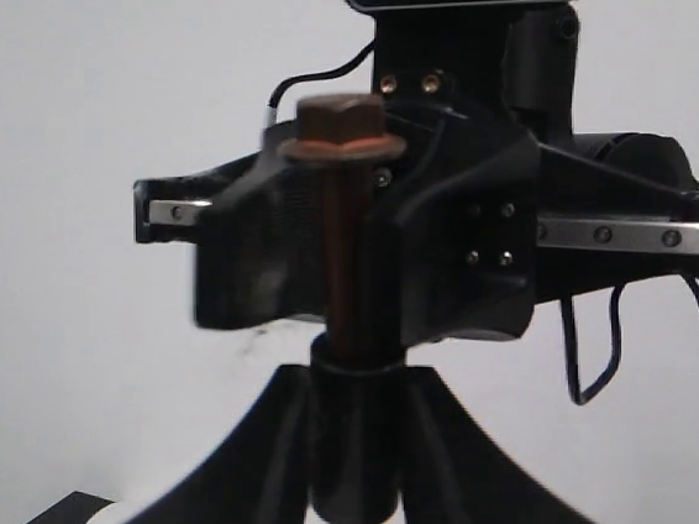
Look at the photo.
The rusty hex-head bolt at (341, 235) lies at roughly 98 mm from the camera.
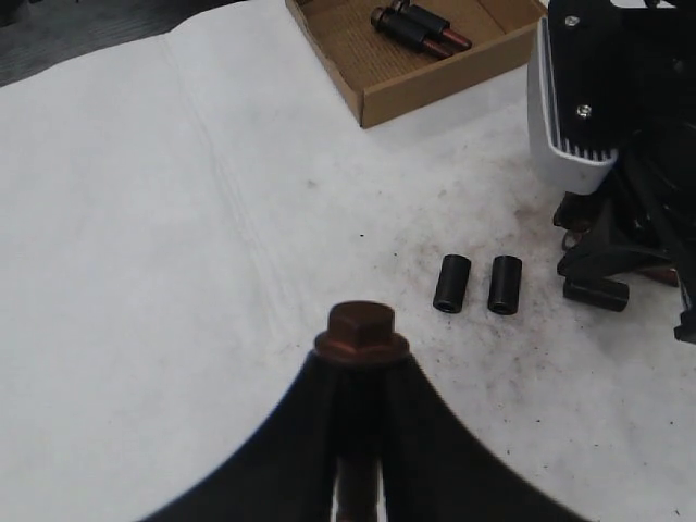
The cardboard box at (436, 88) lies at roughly 404 mm from the camera.
